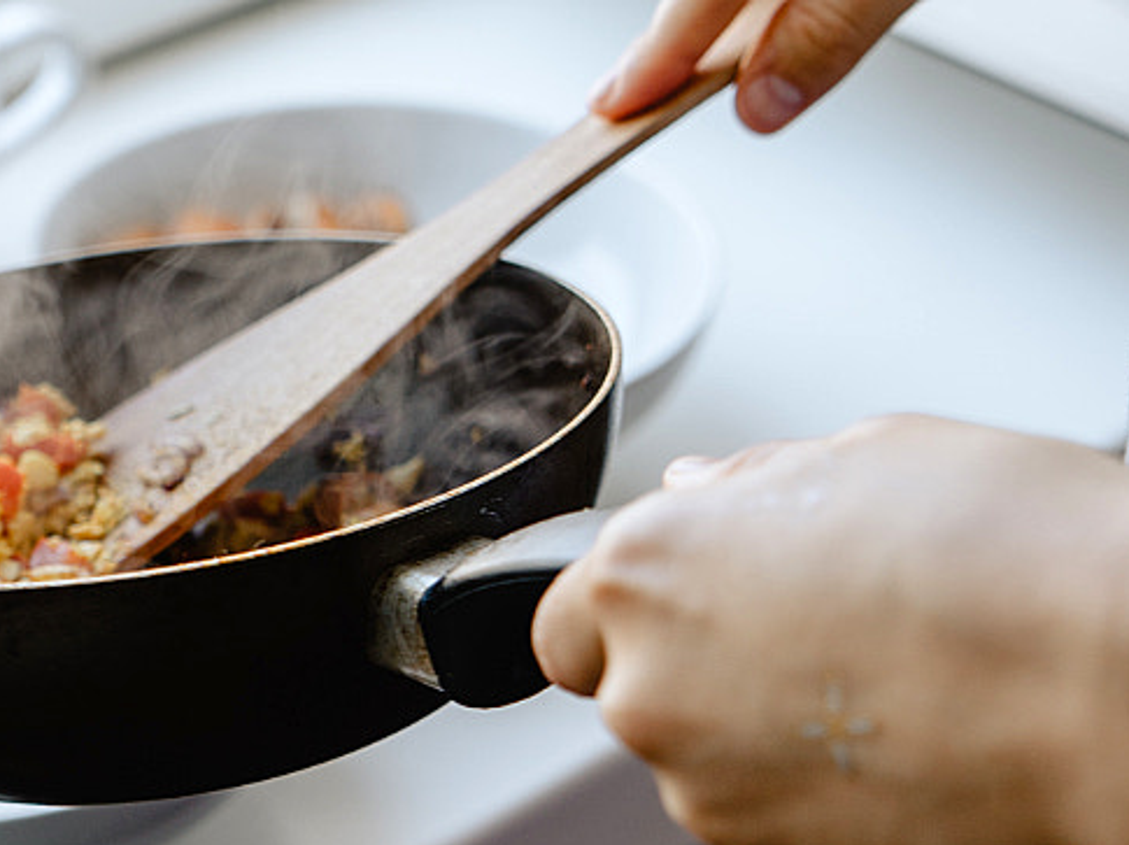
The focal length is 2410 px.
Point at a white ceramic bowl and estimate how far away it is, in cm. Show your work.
Position in the image: (431, 173)
Edges: (91, 168), (720, 266)
Apparent size = sqrt((720 - 91)^2 + (266 - 168)^2) = 637 px
Actual size: about 21.2 cm
Distance = focal length * actual size / apparent size = 2410 * 21.2 / 637 = 80.2 cm
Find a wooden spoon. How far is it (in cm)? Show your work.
Position in the image: (345, 331)
Edges: (108, 545), (764, 19)
Apparent size = sqrt((764 - 108)^2 + (545 - 19)^2) = 841 px
Actual size: about 20.8 cm
Distance = focal length * actual size / apparent size = 2410 * 20.8 / 841 = 59.6 cm
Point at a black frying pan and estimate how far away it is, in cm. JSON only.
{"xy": [164, 625], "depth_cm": 48.5}
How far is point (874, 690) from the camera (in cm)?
41.0
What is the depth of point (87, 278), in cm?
64.4
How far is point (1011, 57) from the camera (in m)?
0.904
